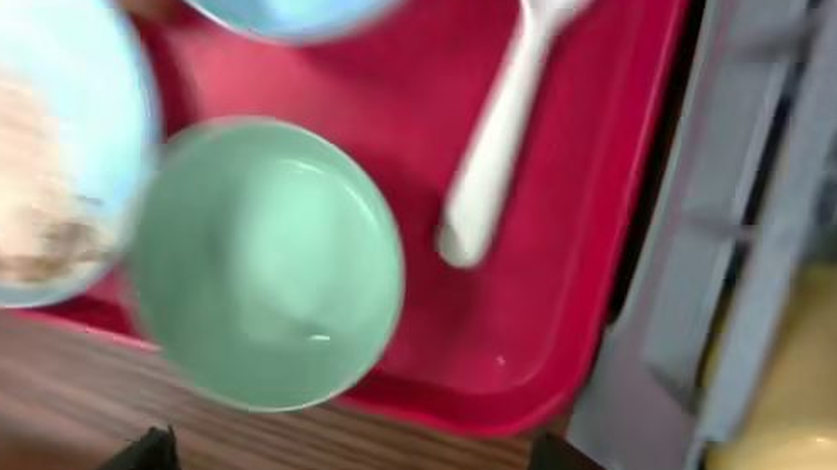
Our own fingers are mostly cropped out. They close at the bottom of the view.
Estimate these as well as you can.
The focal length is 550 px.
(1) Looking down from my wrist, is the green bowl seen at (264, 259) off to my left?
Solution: yes
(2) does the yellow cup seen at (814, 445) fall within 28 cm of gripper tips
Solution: yes
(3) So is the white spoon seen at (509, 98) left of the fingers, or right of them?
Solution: Easy: right.
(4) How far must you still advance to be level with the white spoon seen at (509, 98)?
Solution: 6 in or so.
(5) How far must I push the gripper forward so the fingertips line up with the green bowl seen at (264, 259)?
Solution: Estimated 7 in.
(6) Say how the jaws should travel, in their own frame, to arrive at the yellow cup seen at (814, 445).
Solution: Move 4 in to the right, 1 in down and 1 in forward.
